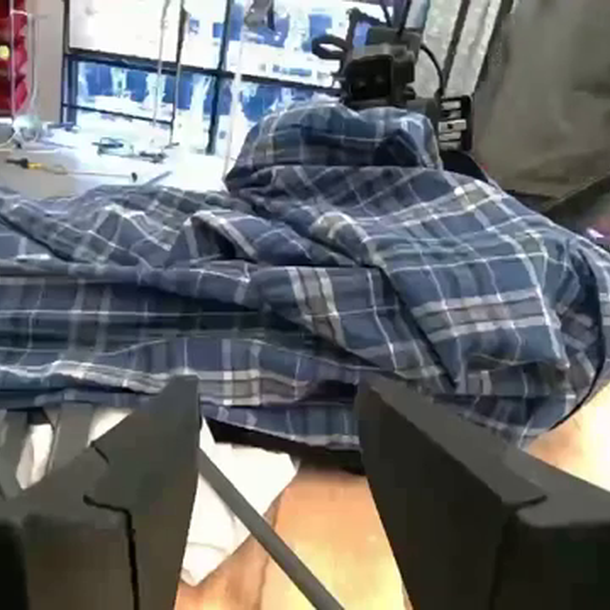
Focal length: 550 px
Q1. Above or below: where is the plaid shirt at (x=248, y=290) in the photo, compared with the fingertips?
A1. above

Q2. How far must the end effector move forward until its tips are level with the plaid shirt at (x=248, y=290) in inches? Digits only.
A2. 10.7

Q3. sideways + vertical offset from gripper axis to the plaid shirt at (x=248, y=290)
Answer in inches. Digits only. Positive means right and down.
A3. [-0.1, 2.5]

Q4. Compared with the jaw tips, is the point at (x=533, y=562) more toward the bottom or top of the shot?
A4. bottom

